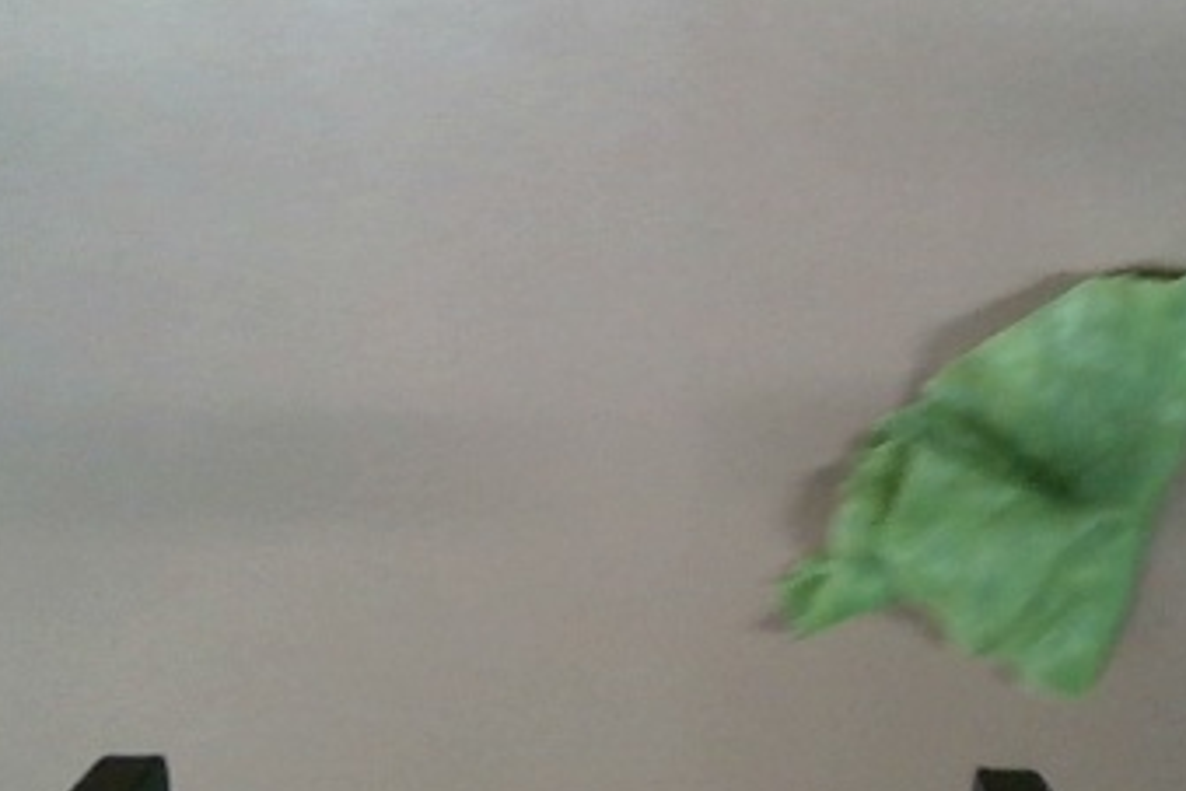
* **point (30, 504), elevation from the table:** 0.0 cm
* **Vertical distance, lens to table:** 34.3 cm
